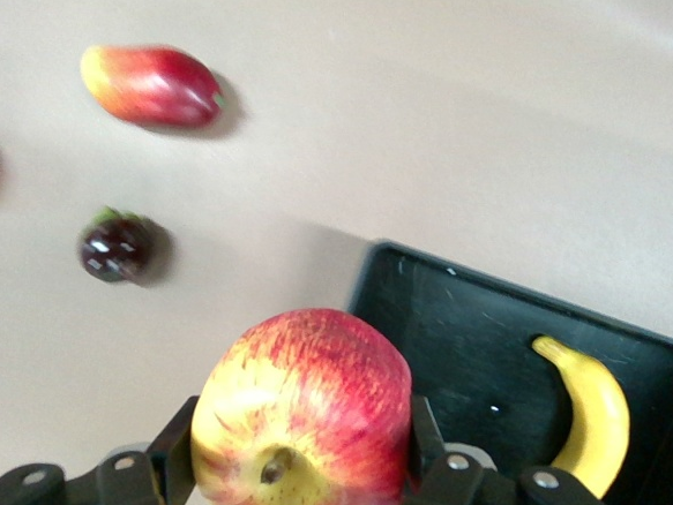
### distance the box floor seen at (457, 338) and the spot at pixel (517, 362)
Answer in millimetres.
58 millimetres

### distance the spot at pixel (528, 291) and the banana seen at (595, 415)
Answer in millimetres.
116 millimetres

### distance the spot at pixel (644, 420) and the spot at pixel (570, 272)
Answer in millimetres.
151 millimetres

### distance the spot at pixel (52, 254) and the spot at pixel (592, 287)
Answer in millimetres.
506 millimetres

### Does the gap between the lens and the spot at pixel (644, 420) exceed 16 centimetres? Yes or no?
Yes

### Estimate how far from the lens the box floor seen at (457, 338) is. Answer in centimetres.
40.4 centimetres

